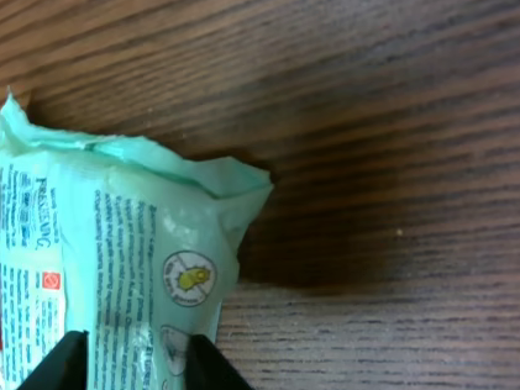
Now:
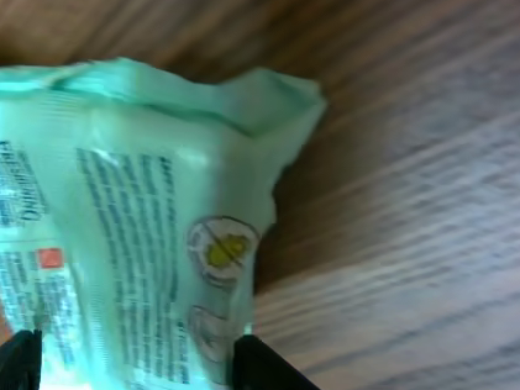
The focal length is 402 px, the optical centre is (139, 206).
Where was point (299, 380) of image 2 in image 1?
on the gripper
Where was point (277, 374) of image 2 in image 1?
on the gripper
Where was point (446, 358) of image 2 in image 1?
out of view
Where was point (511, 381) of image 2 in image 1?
out of view
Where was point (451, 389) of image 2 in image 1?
out of view
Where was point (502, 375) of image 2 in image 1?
out of view
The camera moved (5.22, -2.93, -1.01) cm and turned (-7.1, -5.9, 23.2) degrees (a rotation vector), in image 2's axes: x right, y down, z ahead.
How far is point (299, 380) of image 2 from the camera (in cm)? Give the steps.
Match in image 1: it moves with the camera, so can't triangulate
Depth by eye ≈ 6.8 cm
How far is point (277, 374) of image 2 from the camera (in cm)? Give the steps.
Match in image 1: it moves with the camera, so can't triangulate
Depth by eye ≈ 7.1 cm
